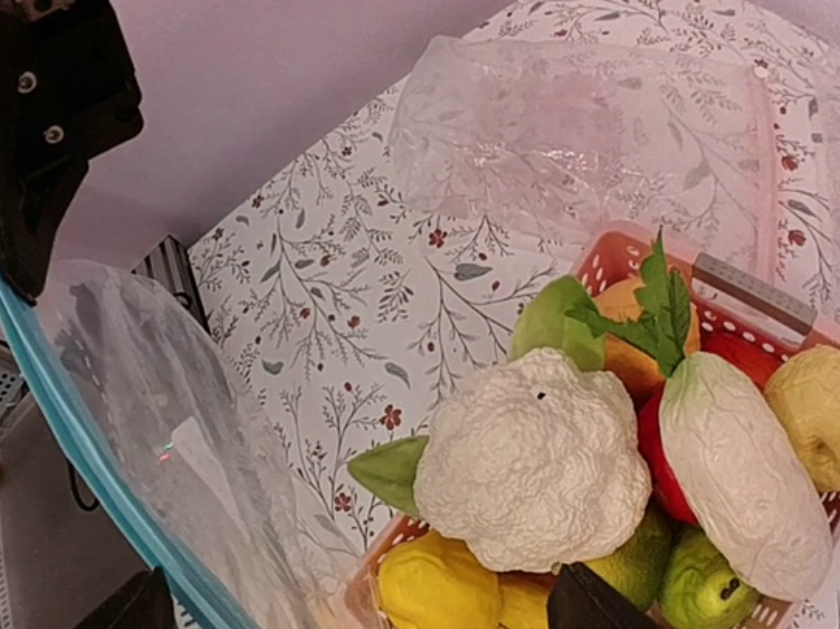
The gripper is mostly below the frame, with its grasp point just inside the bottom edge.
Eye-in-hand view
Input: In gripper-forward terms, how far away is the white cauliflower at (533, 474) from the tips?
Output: 9.8cm
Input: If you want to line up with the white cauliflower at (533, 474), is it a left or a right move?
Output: Right
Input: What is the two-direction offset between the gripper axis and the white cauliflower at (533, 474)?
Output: 7.5cm to the right, then 5.6cm down
